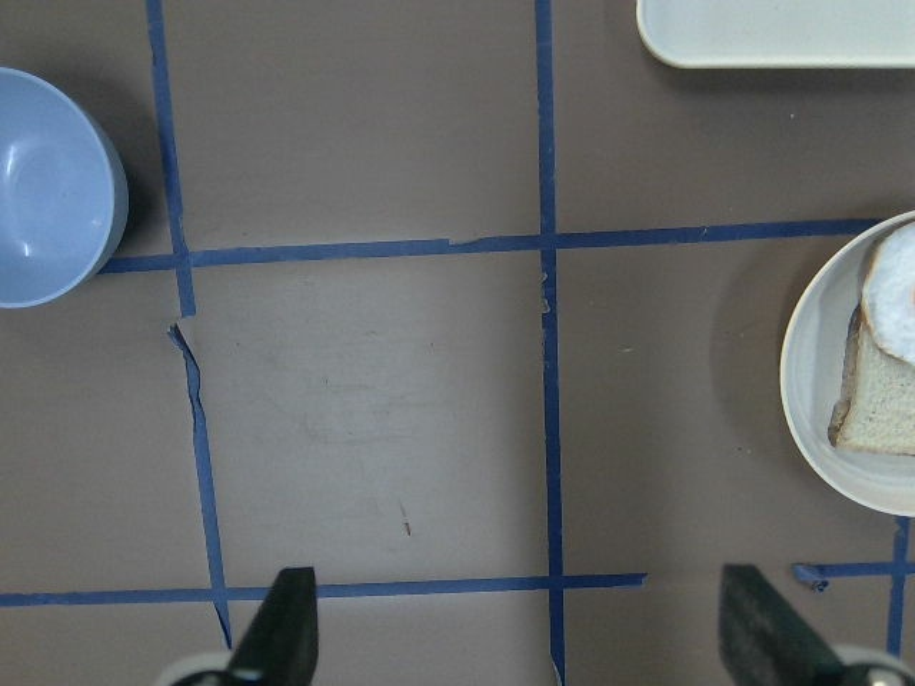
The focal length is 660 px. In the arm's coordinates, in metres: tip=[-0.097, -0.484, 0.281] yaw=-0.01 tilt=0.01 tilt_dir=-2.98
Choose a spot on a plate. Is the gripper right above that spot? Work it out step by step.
Plate: at (878, 482)
Spot straight below the gripper: (487, 381)
Offset right in the image: about 0.260 m
Offset up in the image: about -0.071 m
Image right, in the arm's axes = (cos(yaw), sin(yaw)) = (cos(-0.01), sin(-0.01)) = (1.000, -0.010)
Image up, in the arm's axes = (-sin(yaw), cos(yaw)) = (0.010, 1.000)
Move = offset right * image right + offset up * image up = 0.260 * (1.000, -0.010) + (-0.071) * (0.010, 1.000) = (0.259, -0.074) m
New position = tip + move = (-0.097, -0.484) + (0.259, -0.074) = (0.162, -0.558) m
Length of the move = sqrt(0.259^2 + (-0.074)^2) = 0.269 m
Lined up (within 0.02 m)? 0.269 >= 0.02, so no
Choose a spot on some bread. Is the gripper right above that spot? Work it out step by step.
Bread: at (875, 408)
Spot straight below the gripper: (487, 381)
Offset right in the image: about 0.249 m
Offset up in the image: about -0.019 m
Image right, in the arm's axes = (cos(yaw), sin(yaw)) = (cos(-0.01), sin(-0.01)) = (1.000, -0.010)
Image up, in the arm's axes = (-sin(yaw), cos(yaw)) = (0.010, 1.000)
Move = offset right * image right + offset up * image up = 0.249 * (1.000, -0.010) + (-0.019) * (0.010, 1.000) = (0.249, -0.021) m
New position = tip + move = (-0.097, -0.484) + (0.249, -0.021) = (0.152, -0.505) m
Length of the move = sqrt(0.249^2 + (-0.021)^2) = 0.250 m
Lined up (within 0.02 m)? 0.250 >= 0.02, so no
